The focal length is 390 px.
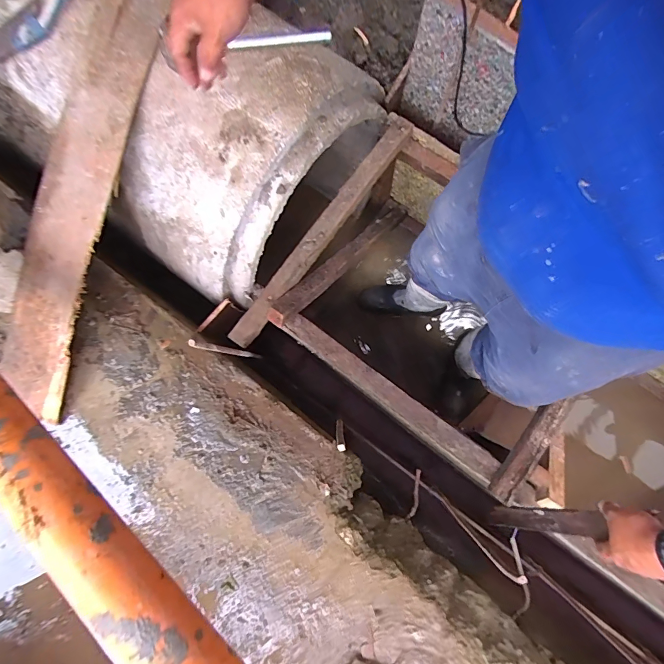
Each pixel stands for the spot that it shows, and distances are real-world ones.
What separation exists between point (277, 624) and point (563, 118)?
881mm

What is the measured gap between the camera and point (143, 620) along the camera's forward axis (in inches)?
16.26

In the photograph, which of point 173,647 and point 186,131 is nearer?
point 173,647

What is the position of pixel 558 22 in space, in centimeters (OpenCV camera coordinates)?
(11.9, -16.3, 19.8)

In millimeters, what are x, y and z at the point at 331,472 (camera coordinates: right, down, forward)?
(0, 290, 812)

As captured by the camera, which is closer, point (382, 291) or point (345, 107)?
point (345, 107)

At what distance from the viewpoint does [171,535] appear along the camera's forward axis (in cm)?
77.9

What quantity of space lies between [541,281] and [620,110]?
0.617 feet

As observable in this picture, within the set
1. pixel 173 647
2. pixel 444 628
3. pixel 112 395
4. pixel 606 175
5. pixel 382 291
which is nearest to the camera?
pixel 606 175

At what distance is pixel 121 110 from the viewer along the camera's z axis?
0.78m

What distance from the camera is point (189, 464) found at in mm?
809

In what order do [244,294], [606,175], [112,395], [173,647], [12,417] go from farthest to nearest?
[244,294] → [112,395] → [12,417] → [173,647] → [606,175]

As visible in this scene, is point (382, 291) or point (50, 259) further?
point (382, 291)

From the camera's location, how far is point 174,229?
881 mm

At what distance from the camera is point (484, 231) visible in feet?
1.31

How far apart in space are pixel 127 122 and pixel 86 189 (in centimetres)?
15.7

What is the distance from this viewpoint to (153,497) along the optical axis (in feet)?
2.60

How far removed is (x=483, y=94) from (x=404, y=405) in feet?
2.61

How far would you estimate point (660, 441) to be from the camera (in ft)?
4.52

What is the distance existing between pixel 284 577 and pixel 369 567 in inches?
6.47

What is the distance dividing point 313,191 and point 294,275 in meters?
0.52

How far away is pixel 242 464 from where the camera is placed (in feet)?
2.65

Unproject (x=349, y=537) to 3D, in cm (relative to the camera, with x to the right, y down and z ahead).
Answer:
(3.5, 40.9, 78.4)
